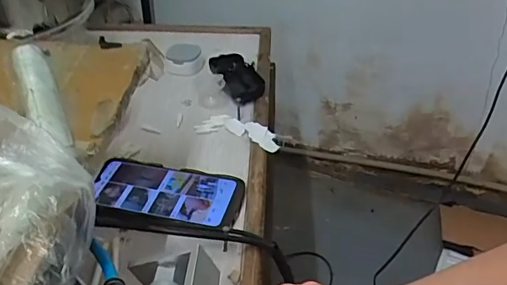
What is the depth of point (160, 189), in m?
0.504
